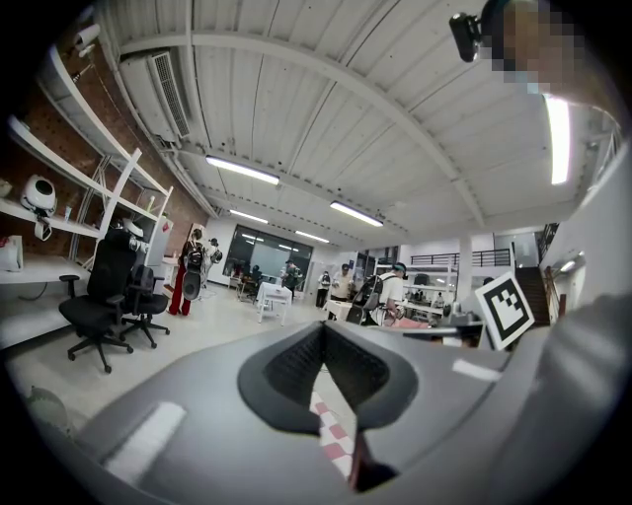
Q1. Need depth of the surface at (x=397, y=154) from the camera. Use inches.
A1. Roughly 62.7in.

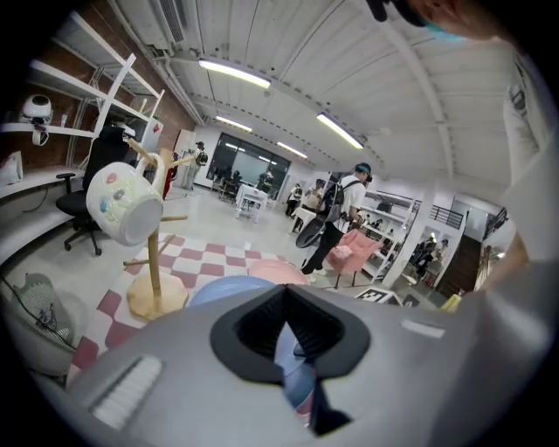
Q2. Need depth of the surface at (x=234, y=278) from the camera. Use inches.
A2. Roughly 11.8in.

